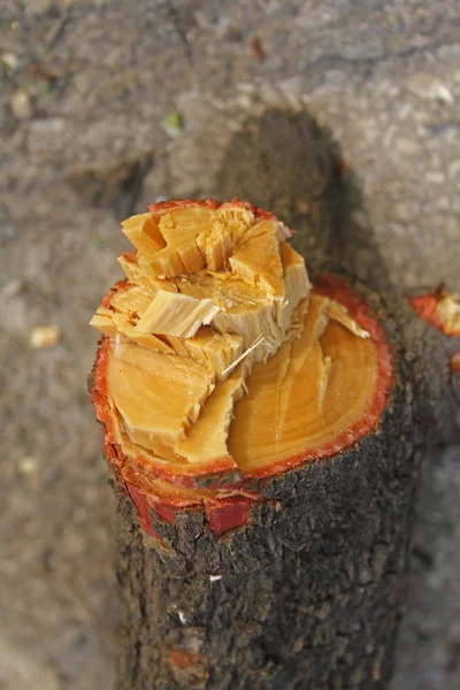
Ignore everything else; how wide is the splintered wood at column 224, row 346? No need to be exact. 125 mm
